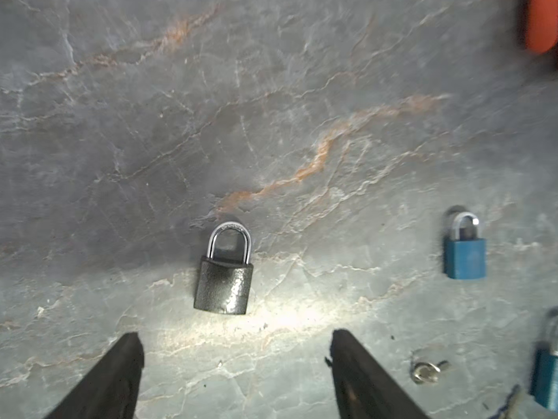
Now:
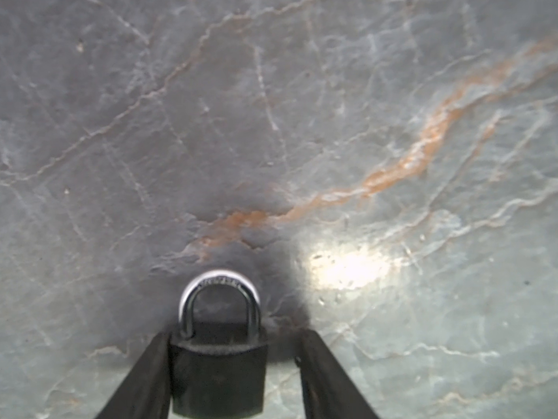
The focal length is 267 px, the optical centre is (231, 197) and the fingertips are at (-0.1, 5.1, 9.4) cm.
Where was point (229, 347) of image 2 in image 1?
[233, 264]
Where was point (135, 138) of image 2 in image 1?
[185, 155]
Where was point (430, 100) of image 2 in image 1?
[318, 136]
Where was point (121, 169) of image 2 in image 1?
[177, 171]
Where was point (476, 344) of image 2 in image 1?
[367, 263]
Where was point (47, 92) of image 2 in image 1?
[143, 135]
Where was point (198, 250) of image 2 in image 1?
[215, 214]
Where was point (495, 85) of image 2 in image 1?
[344, 130]
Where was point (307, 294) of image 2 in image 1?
[275, 236]
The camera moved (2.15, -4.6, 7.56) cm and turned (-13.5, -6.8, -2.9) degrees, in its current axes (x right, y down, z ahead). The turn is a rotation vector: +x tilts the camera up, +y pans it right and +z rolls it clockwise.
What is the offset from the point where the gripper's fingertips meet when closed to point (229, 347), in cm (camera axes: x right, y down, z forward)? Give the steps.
Same point in image 1: (233, 264)
Lens distortion: small
Corrected for the turn = (233, 264) rotated by (13.5, 6.8, 2.9) degrees = (263, 201)
Parallax in y = 201 − 347 = -146 px
Pixels from centre = 201 − 197 = 4 px
Depth = (focal length × move down − pixels from centre × move ahead) / parallax = (267 × (-4.6) − 4 × 7.56) / (-146) = (-1228.2 − 30.24) / (-146) = -1258.44 / (-146) = 8.6 cm
Right of the camera ≈ -0.1 cm
Down from the camera ≈ 4.6 cm
Offset = (right, down, depth) − fingertips = (-0.1, 4.6, 8.6) − (-0.1, 5.1, 9.4) = (0.0, -0.5, -0.8) cm
Between the fingers? yes
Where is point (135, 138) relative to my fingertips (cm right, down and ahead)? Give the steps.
Same point in image 1: (185, 155)
Lens distortion: small
Corrected for the turn = (185, 155) rotated by (13.5, 6.8, 2.9) degrees = (219, 86)
Parallax in x = 219 − 135 = 84 px
Pixels from centre = 219 − 231 = -12 px
Depth = (focal length × move right − pixels from centre × move ahead) / parallax = (267 × 2.15 − (-12) × 7.56) / 84 = (574.05 − (-90.72)) / 84 = 664.77 / 84 = 7.9 cm
Right of the camera ≈ -2.9 cm
Down from the camera ≈ -1.6 cm
Offset = (right, down, depth) − fingertips = (-2.9, -1.6, 7.9) − (-0.1, 5.1, 9.4) = (-2.8, -6.7, -1.5) cm
Between the fingers? no
